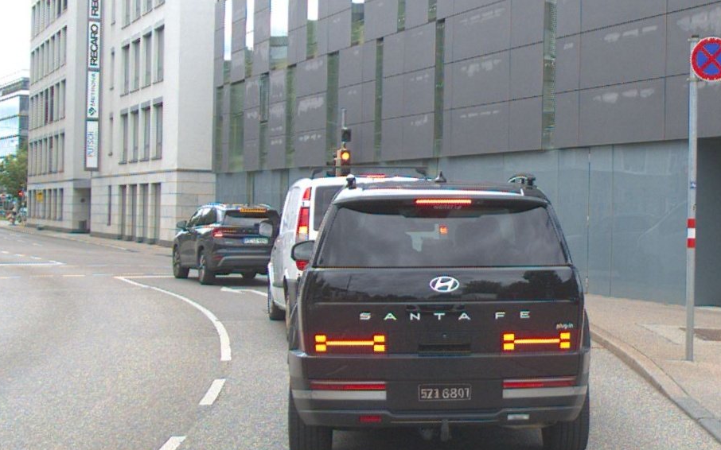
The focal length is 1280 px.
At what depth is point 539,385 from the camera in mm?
7325

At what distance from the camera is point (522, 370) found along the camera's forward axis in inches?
289

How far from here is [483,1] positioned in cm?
2919

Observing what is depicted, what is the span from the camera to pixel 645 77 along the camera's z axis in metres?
22.8

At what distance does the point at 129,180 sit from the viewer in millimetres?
67909

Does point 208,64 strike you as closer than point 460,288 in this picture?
No

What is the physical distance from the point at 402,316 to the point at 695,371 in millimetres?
5146

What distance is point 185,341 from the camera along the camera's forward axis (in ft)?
51.8

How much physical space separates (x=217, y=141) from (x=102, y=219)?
62.6ft

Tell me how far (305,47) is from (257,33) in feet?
17.1

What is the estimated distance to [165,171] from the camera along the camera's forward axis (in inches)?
2361

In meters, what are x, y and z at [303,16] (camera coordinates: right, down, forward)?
(-1.80, -6.38, 41.50)

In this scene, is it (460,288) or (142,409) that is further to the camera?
(142,409)

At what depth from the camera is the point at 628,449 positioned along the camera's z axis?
8.27 metres

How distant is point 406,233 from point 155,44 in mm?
54508

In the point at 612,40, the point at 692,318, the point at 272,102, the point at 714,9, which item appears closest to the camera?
the point at 692,318

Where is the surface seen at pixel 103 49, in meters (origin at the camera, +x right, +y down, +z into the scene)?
(-14.56, -9.53, 75.04)

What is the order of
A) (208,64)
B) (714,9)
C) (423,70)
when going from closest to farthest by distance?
(714,9) < (423,70) < (208,64)

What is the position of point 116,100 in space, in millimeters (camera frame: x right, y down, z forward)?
(-13112, -6430, 71320)

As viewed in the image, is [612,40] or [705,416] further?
[612,40]

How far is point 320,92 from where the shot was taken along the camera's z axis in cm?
3984

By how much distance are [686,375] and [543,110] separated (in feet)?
51.3

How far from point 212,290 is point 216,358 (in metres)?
11.8
